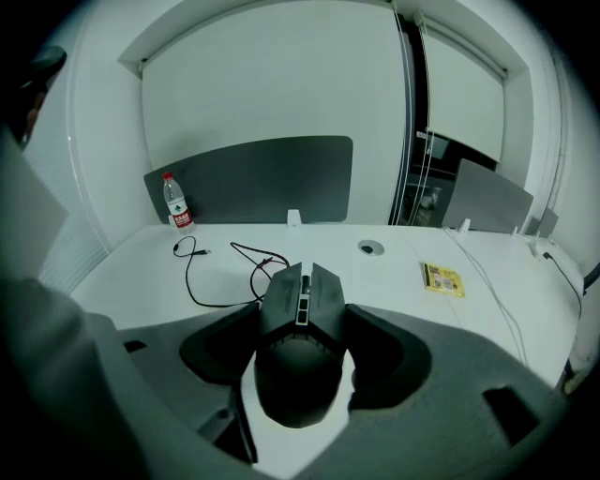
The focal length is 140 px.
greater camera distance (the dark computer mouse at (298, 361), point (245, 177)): Point (245, 177)
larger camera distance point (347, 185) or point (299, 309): Point (347, 185)
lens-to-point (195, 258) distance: 32.7 centimeters
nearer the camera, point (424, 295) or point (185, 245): Point (424, 295)
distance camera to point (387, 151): 43.4 centimeters
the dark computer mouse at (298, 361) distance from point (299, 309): 3.5 centimeters
